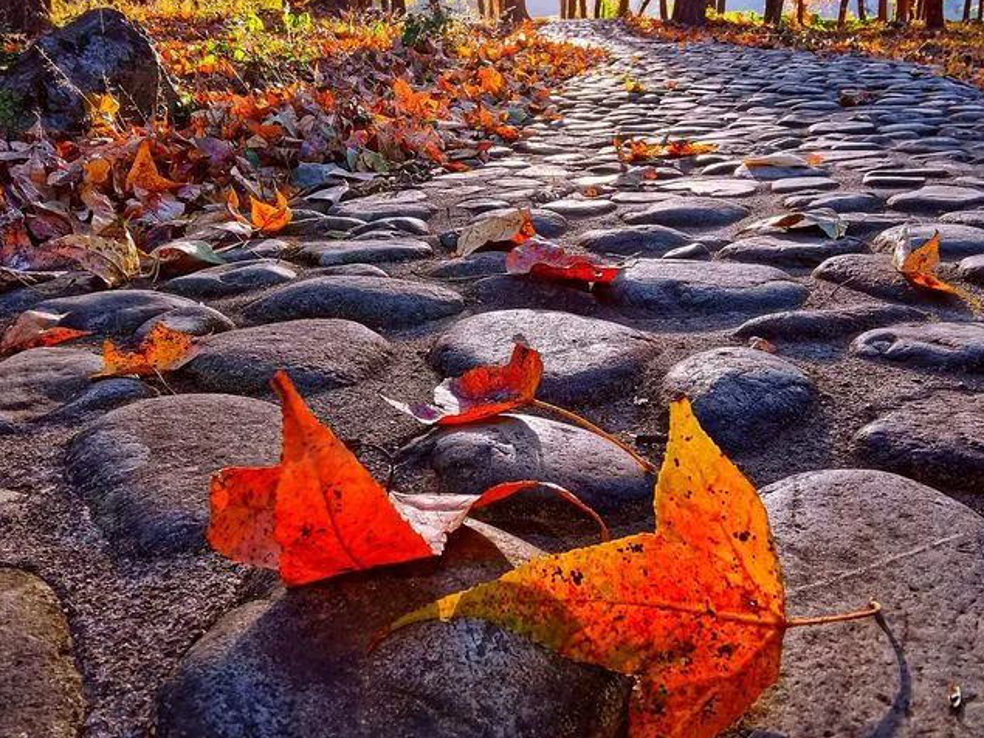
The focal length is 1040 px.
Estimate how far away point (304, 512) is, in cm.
23.3
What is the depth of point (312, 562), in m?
0.244
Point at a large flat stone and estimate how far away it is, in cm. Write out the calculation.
Pixel: (378, 710)
Edges: (158, 726), (620, 695)
Span in pixels = √((620 − 158)² + (726 − 695)²) = 463 px
Real span ≈ 9.7 cm
Depth = focal length × real span ÷ span in pixels = 1040 × 9.7 ÷ 463 = 21.8 cm
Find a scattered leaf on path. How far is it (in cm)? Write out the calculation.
Pixel: (332, 507)
Edges: (211, 498), (602, 523)
Span in pixels = √((602 − 211)² + (523 − 498)²) = 392 px
Real span ≈ 8.9 cm
Depth = focal length × real span ÷ span in pixels = 1040 × 8.9 ÷ 392 = 23.6 cm
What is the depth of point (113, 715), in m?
0.230
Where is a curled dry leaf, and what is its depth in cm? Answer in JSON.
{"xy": [657, 613], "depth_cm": 20.7}
